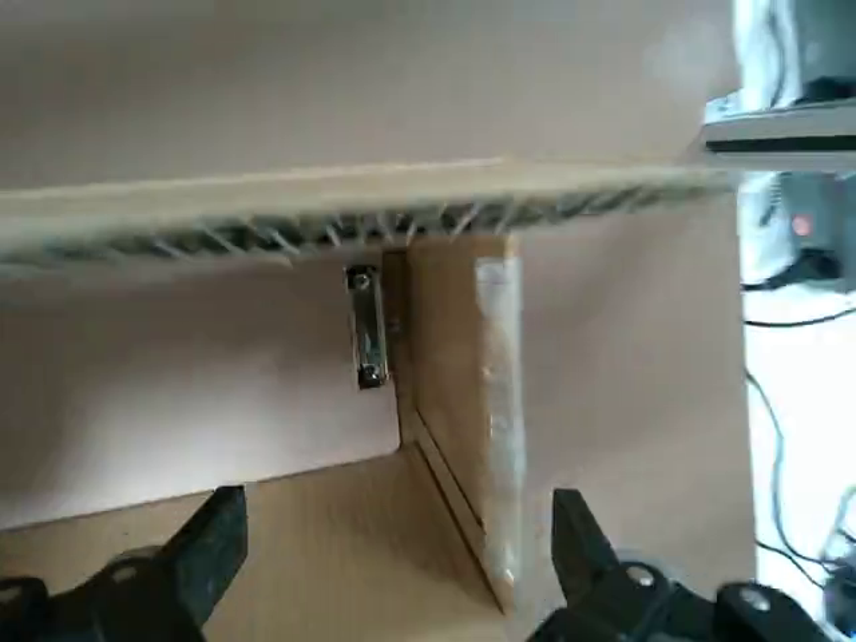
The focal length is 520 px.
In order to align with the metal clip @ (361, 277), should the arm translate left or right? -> left
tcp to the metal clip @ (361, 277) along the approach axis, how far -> 25.1 centimetres
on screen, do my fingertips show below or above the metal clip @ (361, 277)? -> below
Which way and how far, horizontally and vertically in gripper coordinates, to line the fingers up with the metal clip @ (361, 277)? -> 4.9 centimetres to the left, 5.8 centimetres up
